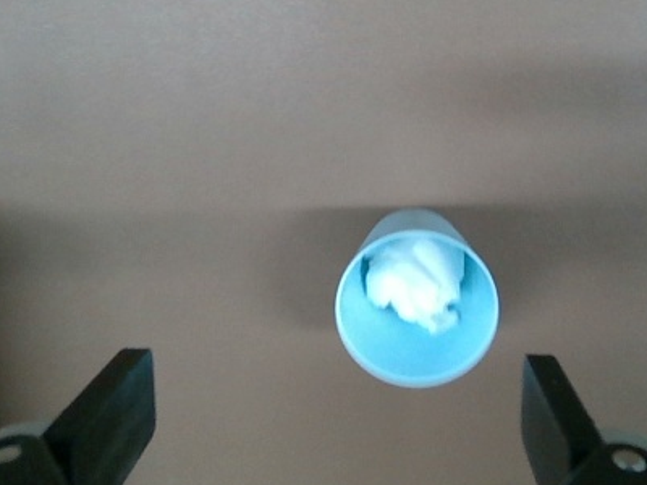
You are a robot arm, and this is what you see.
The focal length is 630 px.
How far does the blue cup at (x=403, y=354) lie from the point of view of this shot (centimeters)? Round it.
32 centimeters.
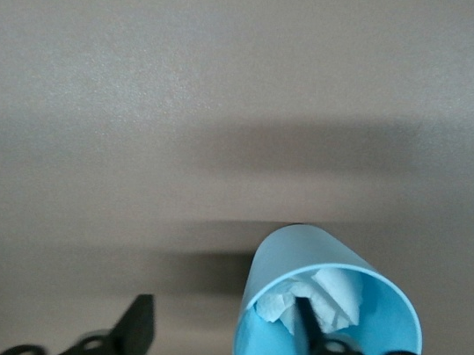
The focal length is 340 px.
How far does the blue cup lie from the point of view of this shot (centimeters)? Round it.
16 centimeters.
